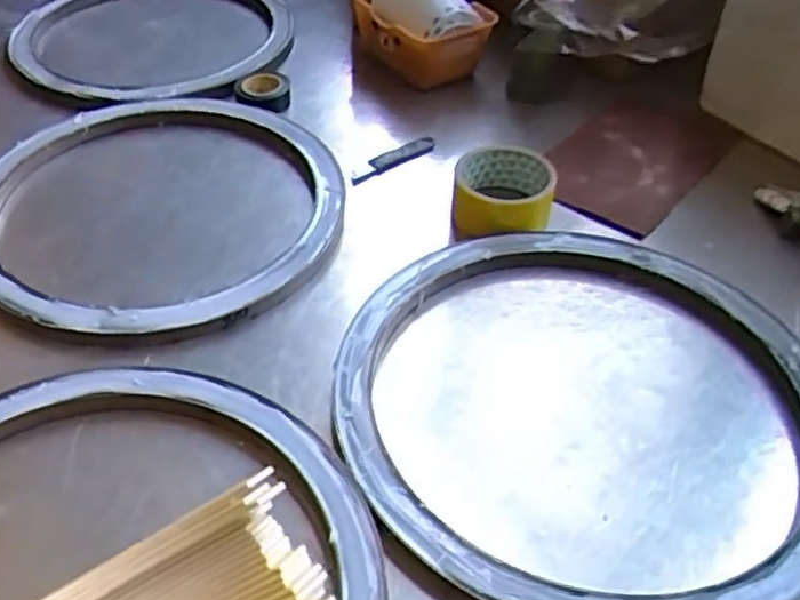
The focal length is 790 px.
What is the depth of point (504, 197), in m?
0.67
